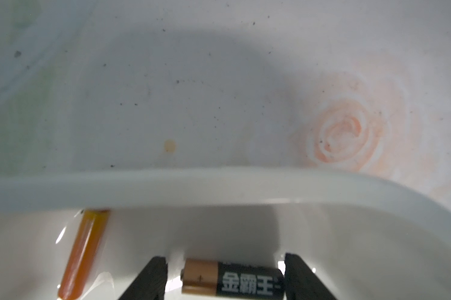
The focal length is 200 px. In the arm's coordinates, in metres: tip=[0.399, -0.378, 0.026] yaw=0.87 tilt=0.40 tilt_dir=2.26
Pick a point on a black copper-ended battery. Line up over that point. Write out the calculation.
Black copper-ended battery: pixel (209, 278)
Going straight down, the gripper lands at: (224, 249)
Gap right in the picture: about -0.007 m
Gap up in the picture: about -0.009 m
Picture right, in the arm's axes = (cos(yaw), sin(yaw)) = (cos(0.87), sin(0.87)) = (0.645, 0.764)
Picture up, in the arm's axes = (-sin(yaw), cos(yaw)) = (-0.764, 0.645)
Move = gap right * picture right + gap up * picture up = -0.007 * (0.645, 0.764) + (-0.009) * (-0.764, 0.645) = (0.002, -0.011) m
Target = tip + move = (0.399, -0.378) + (0.002, -0.011) = (0.401, -0.389) m
Distance to move = sqrt(0.002^2 + (-0.011)^2) = 0.011 m
Lined up before the move (within 0.02 m)? 0.011 < 0.02, so yes
